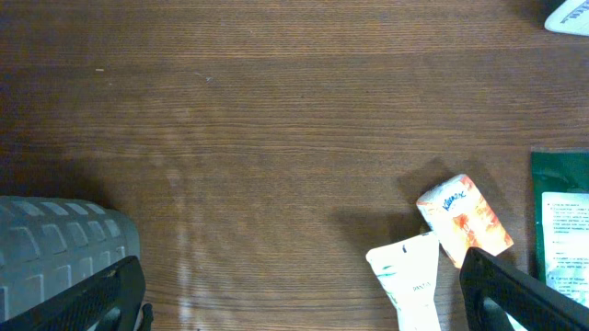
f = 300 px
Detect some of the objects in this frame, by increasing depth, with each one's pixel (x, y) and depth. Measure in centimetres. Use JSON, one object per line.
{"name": "gray plastic basket", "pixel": [48, 246], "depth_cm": 19.2}
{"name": "white plastic tube", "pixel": [407, 269], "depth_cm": 26.2}
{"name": "green plastic packet", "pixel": [560, 178], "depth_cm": 28.8}

